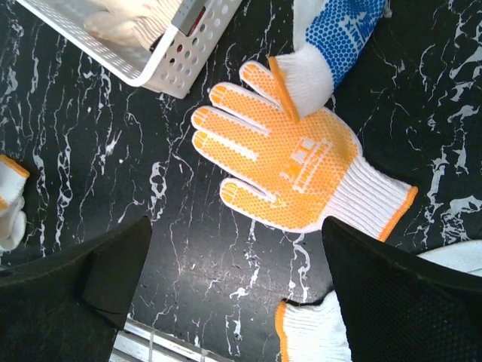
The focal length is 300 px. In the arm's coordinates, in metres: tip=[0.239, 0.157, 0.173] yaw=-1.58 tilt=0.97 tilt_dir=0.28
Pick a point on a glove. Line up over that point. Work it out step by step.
Glove: pixel (303, 173)
Spot straight below the gripper: (296, 211)
Gap right in the picture ≈ 0.009 m
Gap up in the picture ≈ 0.036 m
Picture right, in the arm's axes = (cos(yaw), sin(yaw)) = (cos(-1.58), sin(-1.58)) = (-0.009, -1.000)
Picture up, in the arm's axes = (-sin(yaw), cos(yaw)) = (1.000, -0.009)
Move = gap right × picture right + gap up × picture up = 0.009 × (-0.009, -1.000) + 0.036 × (1.000, -0.009) = (0.036, -0.009) m
New position = tip + move = (0.239, 0.157) + (0.036, -0.009) = (0.275, 0.148) m
Length of the move = √(0.036² + (-0.009)²) = 0.037 m
Lined up already (within 0.02 m)? 0.037 ≥ 0.02, so no
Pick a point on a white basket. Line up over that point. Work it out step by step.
White basket: pixel (169, 71)
Spot straight below the gripper: (296, 211)
Gap right in the picture ≈ -0.110 m
Gap up in the picture ≈ 0.133 m
Picture right, in the arm's axes = (cos(yaw), sin(yaw)) = (cos(-1.58), sin(-1.58)) = (-0.009, -1.000)
Picture up, in the arm's axes = (-sin(yaw), cos(yaw)) = (1.000, -0.009)
Move = gap right × picture right + gap up × picture up = -0.110 × (-0.009, -1.000) + 0.133 × (1.000, -0.009) = (0.134, 0.109) m
New position = tip + move = (0.239, 0.157) + (0.134, 0.109) = (0.373, 0.266) m
Length of the move = √(0.134² + 0.109²) = 0.173 m
Lined up already (within 0.02 m)? 0.173 ≥ 0.02, so no
